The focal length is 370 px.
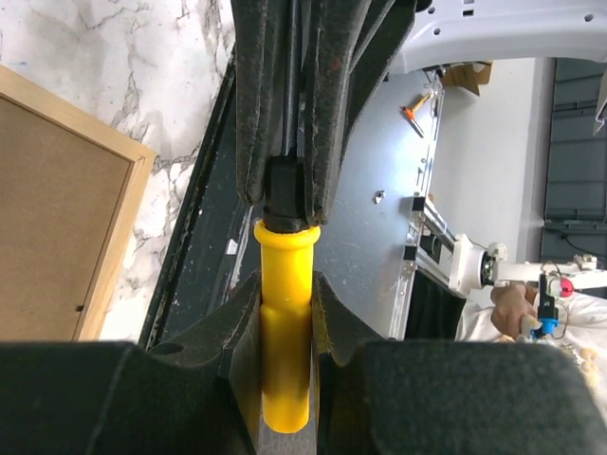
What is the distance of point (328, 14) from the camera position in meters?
0.076

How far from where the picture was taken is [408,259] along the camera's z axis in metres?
0.776

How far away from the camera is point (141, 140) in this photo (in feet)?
1.018

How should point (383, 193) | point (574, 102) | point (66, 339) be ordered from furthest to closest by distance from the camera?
point (574, 102), point (383, 193), point (66, 339)

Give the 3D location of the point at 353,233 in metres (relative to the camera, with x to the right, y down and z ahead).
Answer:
(0.075, 0.002, 0.602)

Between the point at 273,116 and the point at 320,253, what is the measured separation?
1.453 ft

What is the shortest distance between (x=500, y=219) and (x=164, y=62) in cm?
228.7

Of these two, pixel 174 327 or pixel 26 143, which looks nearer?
pixel 26 143

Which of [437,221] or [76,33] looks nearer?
[76,33]

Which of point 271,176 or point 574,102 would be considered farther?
point 574,102

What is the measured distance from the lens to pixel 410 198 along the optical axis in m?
0.791

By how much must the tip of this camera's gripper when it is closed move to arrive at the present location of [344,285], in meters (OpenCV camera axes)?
(0.067, 0.066, 0.440)

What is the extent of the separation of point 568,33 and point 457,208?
223.2cm

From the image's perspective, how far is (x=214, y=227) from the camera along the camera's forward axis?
37.5 centimetres

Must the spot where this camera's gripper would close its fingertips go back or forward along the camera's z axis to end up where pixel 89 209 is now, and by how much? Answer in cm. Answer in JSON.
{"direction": "forward", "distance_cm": 11.9}

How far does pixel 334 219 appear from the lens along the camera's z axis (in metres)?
0.554

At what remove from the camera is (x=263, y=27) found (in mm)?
78

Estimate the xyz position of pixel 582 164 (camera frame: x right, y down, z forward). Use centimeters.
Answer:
(153.6, -37.7, 204.4)

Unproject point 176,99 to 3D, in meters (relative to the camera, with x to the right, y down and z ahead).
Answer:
(-0.118, -0.120, 0.334)

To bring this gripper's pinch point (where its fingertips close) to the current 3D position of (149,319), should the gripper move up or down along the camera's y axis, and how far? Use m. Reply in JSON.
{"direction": "down", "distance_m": 0.058}

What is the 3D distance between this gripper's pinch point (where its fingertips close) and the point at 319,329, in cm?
5.8

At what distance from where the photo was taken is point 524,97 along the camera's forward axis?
2.376 m

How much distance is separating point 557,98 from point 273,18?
2764mm

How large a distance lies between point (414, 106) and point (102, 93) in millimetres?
635

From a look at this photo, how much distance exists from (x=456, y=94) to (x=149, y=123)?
9.246ft

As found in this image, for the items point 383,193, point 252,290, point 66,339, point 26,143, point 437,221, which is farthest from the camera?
point 437,221

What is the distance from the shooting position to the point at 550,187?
211.3cm
